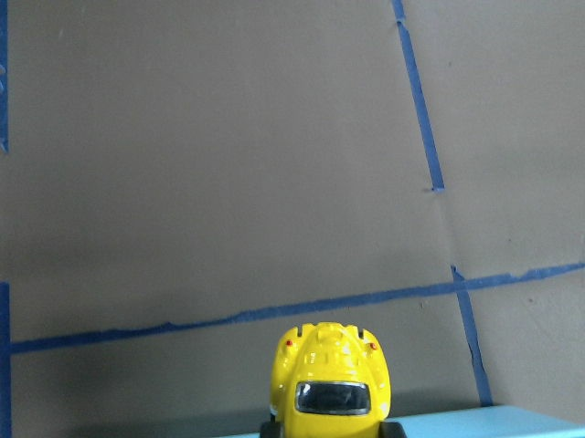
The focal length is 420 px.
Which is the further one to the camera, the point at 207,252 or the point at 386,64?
the point at 386,64

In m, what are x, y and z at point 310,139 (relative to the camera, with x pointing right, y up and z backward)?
(0.016, 0.074, -0.398)

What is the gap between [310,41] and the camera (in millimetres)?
419

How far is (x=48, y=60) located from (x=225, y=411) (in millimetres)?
371

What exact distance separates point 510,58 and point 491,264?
20.6 centimetres

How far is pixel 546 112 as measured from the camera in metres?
0.405

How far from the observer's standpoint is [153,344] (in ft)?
1.183

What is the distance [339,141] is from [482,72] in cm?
15.9

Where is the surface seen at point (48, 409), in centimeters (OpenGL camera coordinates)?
(-20.4, -16.0, -35.0)

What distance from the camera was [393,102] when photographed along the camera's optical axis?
406 millimetres

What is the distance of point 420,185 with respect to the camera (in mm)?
390

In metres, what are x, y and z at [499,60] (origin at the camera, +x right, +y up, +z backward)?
(0.203, 0.155, -0.416)

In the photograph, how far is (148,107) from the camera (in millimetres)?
405

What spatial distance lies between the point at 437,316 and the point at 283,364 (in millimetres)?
237

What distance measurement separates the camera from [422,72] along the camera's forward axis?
41.3 centimetres

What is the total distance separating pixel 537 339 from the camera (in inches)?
14.26

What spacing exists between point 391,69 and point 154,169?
24.7 cm

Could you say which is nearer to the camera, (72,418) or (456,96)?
(72,418)

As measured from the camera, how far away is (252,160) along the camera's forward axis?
39.4 centimetres

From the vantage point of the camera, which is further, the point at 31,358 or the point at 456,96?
the point at 456,96

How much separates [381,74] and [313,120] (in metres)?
0.083
